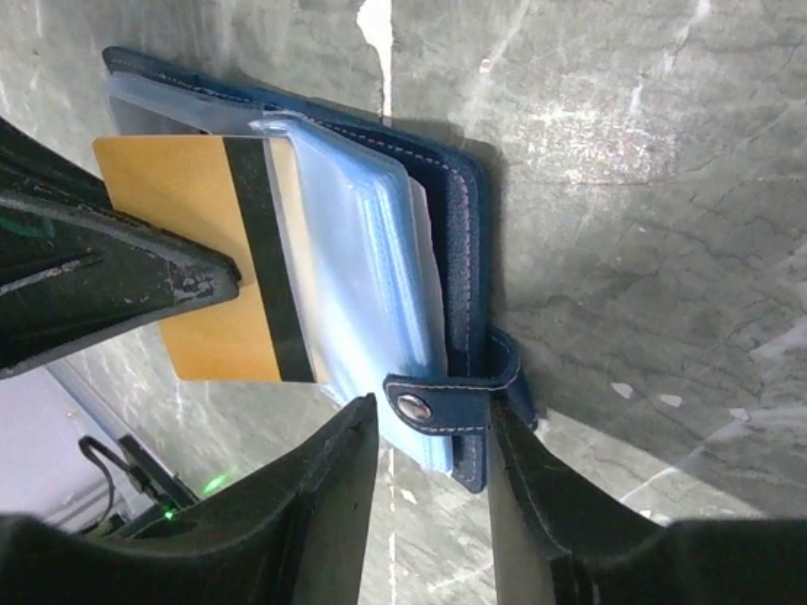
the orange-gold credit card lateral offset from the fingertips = Left: 5.8 cm.
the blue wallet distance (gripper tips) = 0.3 cm.
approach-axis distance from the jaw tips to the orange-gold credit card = 5.0 cm.
